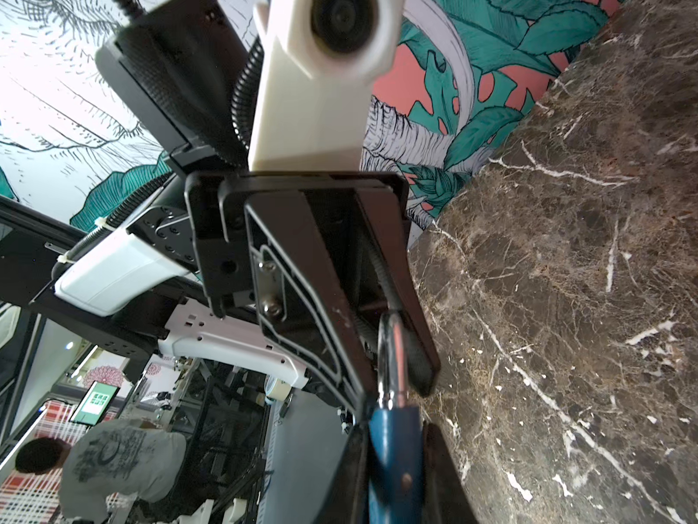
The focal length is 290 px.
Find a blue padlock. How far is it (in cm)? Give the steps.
Location: (394, 454)
Endpoints: (371, 417), (420, 417)
Apparent size = 420 - 371 = 49 px
Real size ≈ 1.3 cm
Depth = focal length × real size / apparent size = 290 × 1.3 / 49 = 7.7 cm
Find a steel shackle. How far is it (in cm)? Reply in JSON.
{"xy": [391, 354], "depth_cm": 8.2}
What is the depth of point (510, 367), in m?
0.359
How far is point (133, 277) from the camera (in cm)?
27.2
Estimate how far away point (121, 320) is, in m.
0.343
